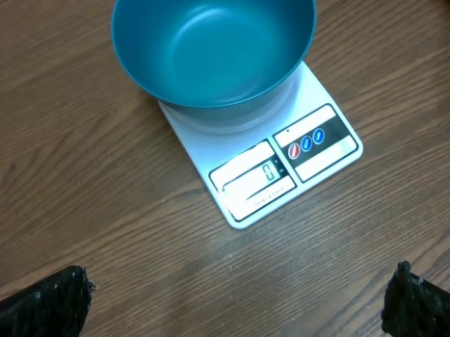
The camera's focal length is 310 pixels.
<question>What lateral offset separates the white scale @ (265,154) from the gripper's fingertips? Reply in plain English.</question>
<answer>About 0.9 inches right, I think.</answer>
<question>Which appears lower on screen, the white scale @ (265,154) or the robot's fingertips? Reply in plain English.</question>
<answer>The robot's fingertips are lower in the camera image.</answer>
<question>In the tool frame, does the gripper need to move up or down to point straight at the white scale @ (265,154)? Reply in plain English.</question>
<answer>Shift down.</answer>
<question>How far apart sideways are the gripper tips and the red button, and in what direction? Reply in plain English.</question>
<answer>Maybe 2.0 inches right.</answer>
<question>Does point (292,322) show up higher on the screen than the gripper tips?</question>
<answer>No.</answer>
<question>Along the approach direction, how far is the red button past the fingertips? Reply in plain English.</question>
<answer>Estimated 8.5 inches.</answer>
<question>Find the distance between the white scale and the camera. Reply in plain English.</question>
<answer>Roughly 12.0 inches.</answer>
